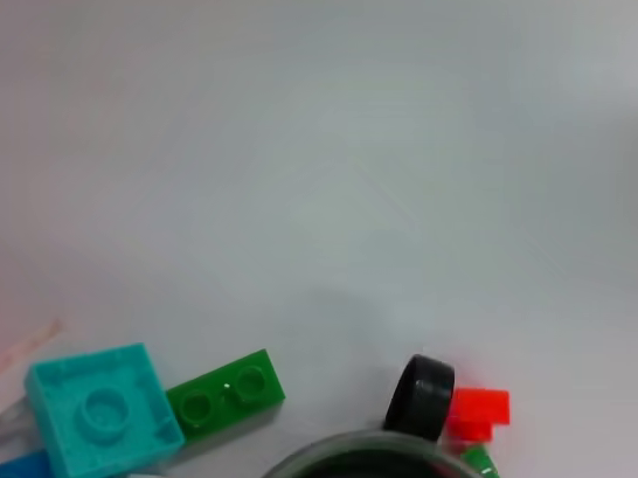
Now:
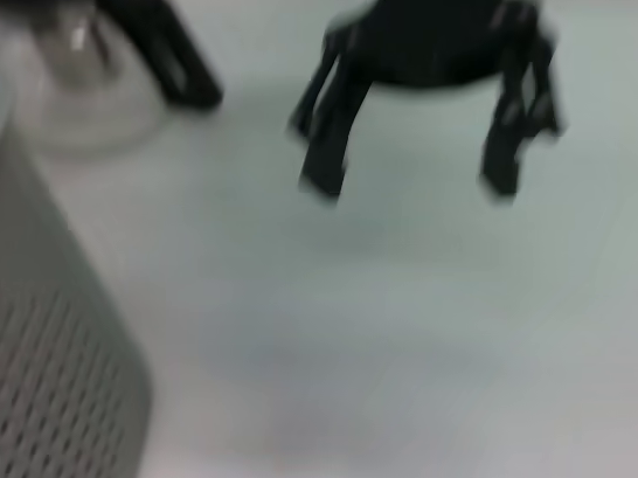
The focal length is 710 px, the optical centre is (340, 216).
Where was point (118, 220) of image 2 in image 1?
out of view
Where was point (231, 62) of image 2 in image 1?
out of view
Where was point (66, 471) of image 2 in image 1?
out of view
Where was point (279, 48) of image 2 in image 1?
out of view
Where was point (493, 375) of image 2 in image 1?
out of view
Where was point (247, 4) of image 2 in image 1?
out of view
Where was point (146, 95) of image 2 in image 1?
out of view
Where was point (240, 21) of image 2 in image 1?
out of view
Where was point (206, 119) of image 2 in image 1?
out of view
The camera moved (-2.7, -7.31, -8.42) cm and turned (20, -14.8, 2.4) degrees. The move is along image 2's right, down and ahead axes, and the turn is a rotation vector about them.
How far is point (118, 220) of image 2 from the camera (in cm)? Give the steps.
Same point in image 1: out of view, so can't triangulate
Depth ~ 45.4 cm
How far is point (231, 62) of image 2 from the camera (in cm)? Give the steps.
Same point in image 1: out of view, so can't triangulate
Depth ~ 55.8 cm
